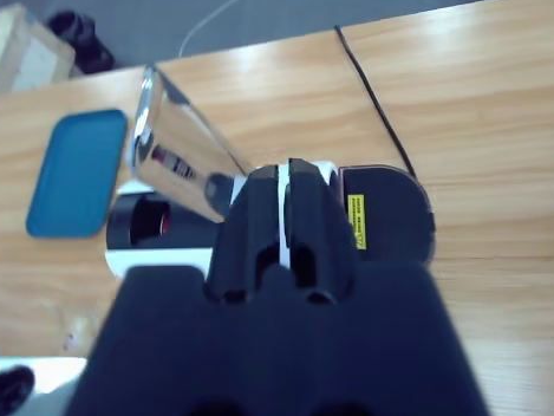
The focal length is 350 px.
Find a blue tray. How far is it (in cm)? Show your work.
Location: (82, 157)
Edges: (60, 237), (96, 112)
Apparent size = √((96 − 60)² + (237 − 112)²) = 130 px
Actual size ≈ 24.0 cm
Distance = focal length × actual size ÷ apparent size = 350 × 24.0 ÷ 130 = 64.6 cm
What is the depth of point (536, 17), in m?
0.48
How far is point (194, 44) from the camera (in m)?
1.79
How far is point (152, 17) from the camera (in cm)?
195.9
